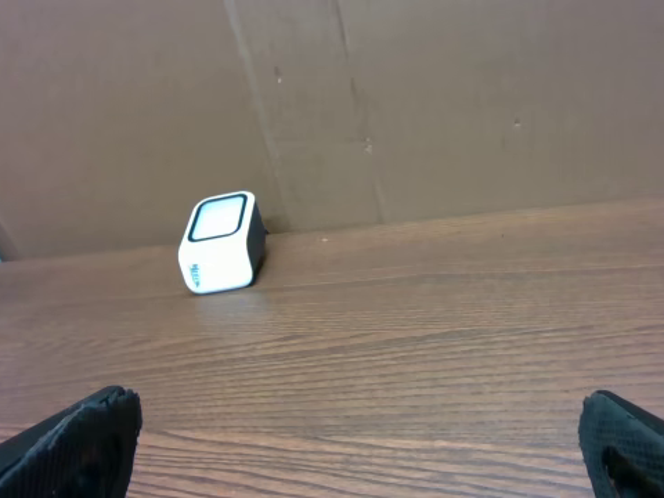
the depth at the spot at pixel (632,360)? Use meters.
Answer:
About 0.317 meters
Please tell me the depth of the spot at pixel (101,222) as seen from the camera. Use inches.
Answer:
About 33.2 inches
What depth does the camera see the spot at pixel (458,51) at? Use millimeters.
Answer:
About 527 millimeters
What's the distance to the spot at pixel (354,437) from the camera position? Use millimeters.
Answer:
About 322 millimeters
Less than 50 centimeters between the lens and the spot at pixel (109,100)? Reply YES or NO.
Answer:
NO
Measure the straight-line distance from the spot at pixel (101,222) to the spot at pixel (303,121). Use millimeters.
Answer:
About 452 millimeters
